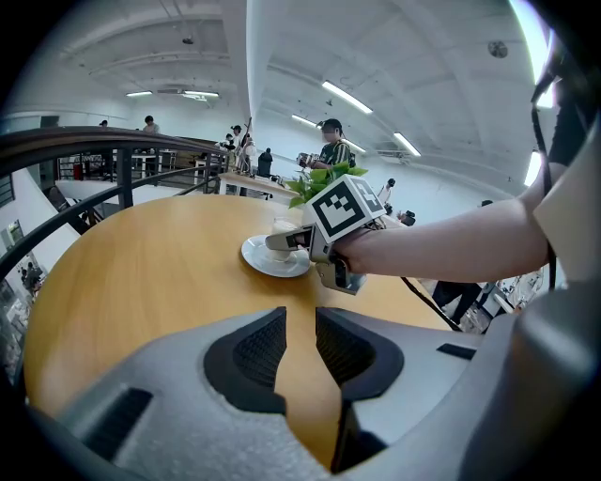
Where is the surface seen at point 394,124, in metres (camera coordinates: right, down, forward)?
(2.881, -3.525, 3.150)

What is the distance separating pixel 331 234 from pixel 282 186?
150.3cm

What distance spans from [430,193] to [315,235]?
19.129ft

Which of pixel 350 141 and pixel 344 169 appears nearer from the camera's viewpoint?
pixel 344 169

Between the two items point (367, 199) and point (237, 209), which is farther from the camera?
point (237, 209)

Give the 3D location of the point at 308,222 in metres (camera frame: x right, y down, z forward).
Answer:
(0.028, -0.061, 0.496)

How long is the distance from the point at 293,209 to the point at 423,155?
5888 millimetres

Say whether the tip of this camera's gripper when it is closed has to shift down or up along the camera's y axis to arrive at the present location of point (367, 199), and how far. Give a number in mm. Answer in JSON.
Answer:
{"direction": "up", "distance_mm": 103}

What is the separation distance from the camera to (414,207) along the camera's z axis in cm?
415.1

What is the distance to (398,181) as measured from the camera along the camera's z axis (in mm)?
4640

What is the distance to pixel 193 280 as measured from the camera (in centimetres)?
18.5

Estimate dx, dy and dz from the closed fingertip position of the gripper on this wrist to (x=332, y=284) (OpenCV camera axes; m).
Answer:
(0.042, 0.016, 0.102)

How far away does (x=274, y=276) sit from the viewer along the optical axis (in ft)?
0.839

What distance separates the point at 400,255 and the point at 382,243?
0.026 meters

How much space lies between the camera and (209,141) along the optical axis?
162.41 inches

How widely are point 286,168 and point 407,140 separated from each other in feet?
13.934

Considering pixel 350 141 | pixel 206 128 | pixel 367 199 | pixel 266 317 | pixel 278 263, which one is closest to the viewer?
pixel 266 317

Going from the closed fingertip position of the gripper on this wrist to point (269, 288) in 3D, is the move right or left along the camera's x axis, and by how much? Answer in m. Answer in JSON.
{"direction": "left", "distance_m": 0.061}

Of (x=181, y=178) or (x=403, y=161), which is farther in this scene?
(x=403, y=161)

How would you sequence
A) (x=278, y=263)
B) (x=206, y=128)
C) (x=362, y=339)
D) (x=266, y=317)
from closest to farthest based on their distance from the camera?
(x=362, y=339), (x=266, y=317), (x=278, y=263), (x=206, y=128)

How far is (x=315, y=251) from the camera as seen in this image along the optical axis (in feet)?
0.625

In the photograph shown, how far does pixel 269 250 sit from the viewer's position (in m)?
0.291

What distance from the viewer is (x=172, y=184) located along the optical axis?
85.42 inches

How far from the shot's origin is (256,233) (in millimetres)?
383

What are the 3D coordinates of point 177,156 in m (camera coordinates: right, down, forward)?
(-4.250, -2.886, 3.581)

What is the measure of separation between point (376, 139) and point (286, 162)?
3.667 metres

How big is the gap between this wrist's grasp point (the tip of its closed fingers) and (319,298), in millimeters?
144
